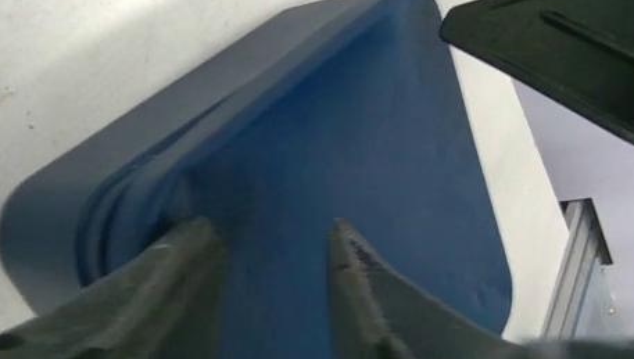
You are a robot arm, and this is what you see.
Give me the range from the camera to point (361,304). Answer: 90 mm.
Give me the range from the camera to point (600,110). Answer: 202 mm.
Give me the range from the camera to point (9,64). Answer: 182 mm.
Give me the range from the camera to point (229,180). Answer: 162 mm.
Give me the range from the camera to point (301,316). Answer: 183 mm.
